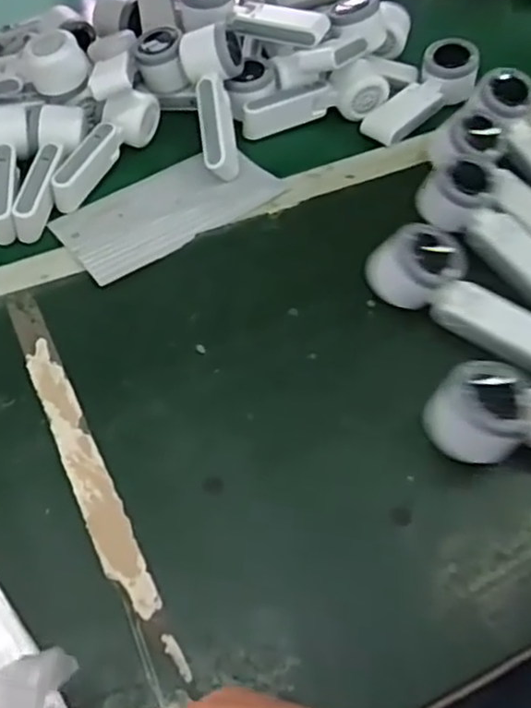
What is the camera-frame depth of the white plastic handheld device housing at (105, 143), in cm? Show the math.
Edges: (147, 92), (61, 213)
Actual span across the view ≈ 15.2 cm
Span in pixels = sqrt((147 - 61)^2 + (213 - 92)^2) = 148 px
Focal length ≈ 710 px
Depth = focal length * actual span / span in pixels = 710 * 15.2 / 148 = 72.9 cm
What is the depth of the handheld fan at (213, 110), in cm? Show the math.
Edges: (203, 26), (237, 176)
Actual span across the view ≈ 16.0 cm
Span in pixels = sqrt((237 - 203)^2 + (176 - 26)^2) = 154 px
Depth = focal length * actual span / span in pixels = 710 * 16.0 / 154 = 73.8 cm
